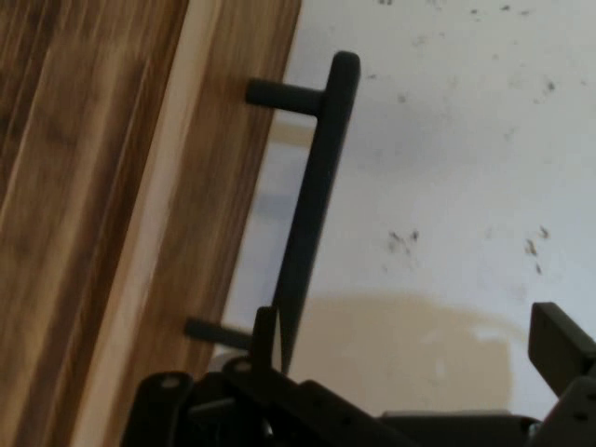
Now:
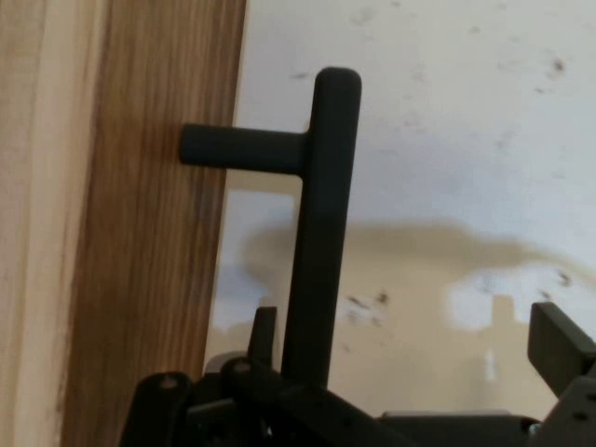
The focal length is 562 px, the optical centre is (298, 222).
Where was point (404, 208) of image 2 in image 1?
[436, 174]
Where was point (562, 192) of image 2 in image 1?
[548, 173]
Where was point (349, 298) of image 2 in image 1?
[391, 234]
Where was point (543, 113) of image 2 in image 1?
[540, 118]
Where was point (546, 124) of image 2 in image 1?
[541, 126]
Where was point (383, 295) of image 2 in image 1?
[414, 233]
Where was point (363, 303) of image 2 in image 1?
[399, 237]
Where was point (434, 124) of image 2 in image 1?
[464, 119]
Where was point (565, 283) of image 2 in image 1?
[544, 235]
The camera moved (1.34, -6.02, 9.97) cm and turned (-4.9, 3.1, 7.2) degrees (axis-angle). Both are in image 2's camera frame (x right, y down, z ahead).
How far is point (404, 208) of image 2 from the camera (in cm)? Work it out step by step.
Same point in image 1: (436, 174)
Lens distortion: small
With the camera's turn undone = (436, 174) rotated by (4.9, -3.1, -7.2) degrees = (396, 111)
Parallax in y = 111 − 208 = -97 px
Pixels from centre = 111 − 222 = -111 px
Depth = (focal length × move down − pixels from centre × move ahead) ÷ parallax = (562 × (-6.02) − (-111) × 9.97) ÷ (-97) = (-3383.24 − (-1106.67)) ÷ (-97) = -2276.57 ÷ (-97) = 23.5 cm
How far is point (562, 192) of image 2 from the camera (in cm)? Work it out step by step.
Same point in image 1: (548, 173)
Lens distortion: small
With the camera's turn undone = (548, 173) rotated by (4.9, -3.1, -7.2) degrees = (505, 97)
Parallax in y = 97 − 192 = -95 px
Pixels from centre = 97 − 222 = -125 px
Depth = (focal length × move down − pixels from centre × move ahead) ÷ parallax = (562 × (-6.02) − (-125) × 9.97) ÷ (-95) = (-3383.24 − (-1246.25)) ÷ (-95) = -2136.99 ÷ (-95) = 22.5 cm
